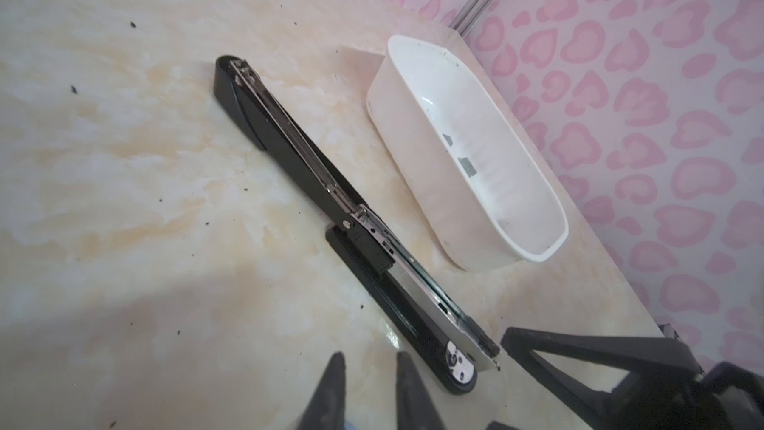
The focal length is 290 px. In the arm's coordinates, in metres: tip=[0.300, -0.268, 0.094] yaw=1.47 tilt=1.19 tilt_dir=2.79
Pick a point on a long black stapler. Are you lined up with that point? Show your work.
Long black stapler: pixel (454, 346)
Spot straight below the gripper: (282, 395)
Error right in the picture ≈ 0.123 m
Error up in the picture ≈ 0.035 m
Picture right, in the arm's axes = (cos(yaw), sin(yaw)) = (cos(1.47), sin(1.47)) = (0.101, 0.995)
Picture up, in the arm's axes = (-sin(yaw), cos(yaw)) = (-0.995, 0.101)
Move = error right × picture right + error up × picture up = 0.123 × (0.101, 0.995) + 0.035 × (-0.995, 0.101) = (-0.022, 0.126) m
New position = tip + move = (0.300, -0.268) + (-0.022, 0.126) = (0.278, -0.142) m
Length of the move = √((-0.022)² + 0.126²) = 0.128 m
Lined up (within 0.02 m)? 0.128 ≥ 0.02, so no
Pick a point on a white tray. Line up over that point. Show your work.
White tray: pixel (488, 178)
Spot straight below the gripper: (282, 395)
Error right in the picture ≈ 0.226 m
Error up in the picture ≈ 0.235 m
Picture right, in the arm's axes = (cos(yaw), sin(yaw)) = (cos(1.47), sin(1.47)) = (0.101, 0.995)
Picture up, in the arm's axes = (-sin(yaw), cos(yaw)) = (-0.995, 0.101)
Move = error right × picture right + error up × picture up = 0.226 × (0.101, 0.995) + 0.235 × (-0.995, 0.101) = (-0.211, 0.249) m
New position = tip + move = (0.300, -0.268) + (-0.211, 0.249) = (0.089, -0.019) m
Length of the move = √((-0.211)² + 0.249²) = 0.326 m
Lined up already (within 0.02 m)? 0.326 ≥ 0.02, so no
